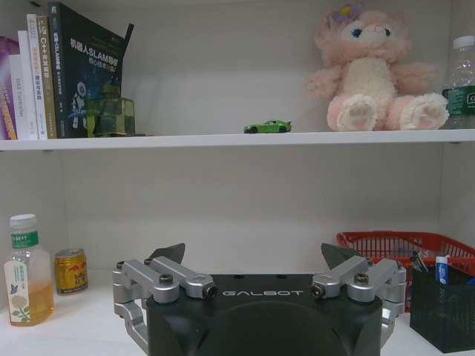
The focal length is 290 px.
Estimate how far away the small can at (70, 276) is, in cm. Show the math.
Physical size ≈ 9.6 cm
Edges: (69, 249), (72, 292)
Size in pixels = √((72 - 69)² + (292 - 249)²) = 43 px
Depth = focal length × physical size / size in pixels = 290 × 9.6 / 43 = 64.7 cm
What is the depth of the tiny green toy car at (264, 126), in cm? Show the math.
Physical size ≈ 8.1 cm
Edges: (244, 127), (291, 126)
Size in pixels = √((291 - 244)² + (127 - 126)²) = 47 px
Depth = focal length × physical size / size in pixels = 290 × 8.1 / 47 = 50.0 cm
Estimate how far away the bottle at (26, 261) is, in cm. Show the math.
Physical size ≈ 20.8 cm
Edges: (21, 214), (34, 325)
Size in pixels = √((34 - 21)² + (325 - 214)²) = 112 px
Depth = focal length × physical size / size in pixels = 290 × 20.8 / 112 = 53.9 cm
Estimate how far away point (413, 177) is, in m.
0.694
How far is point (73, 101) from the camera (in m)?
0.582
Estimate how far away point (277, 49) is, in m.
0.688
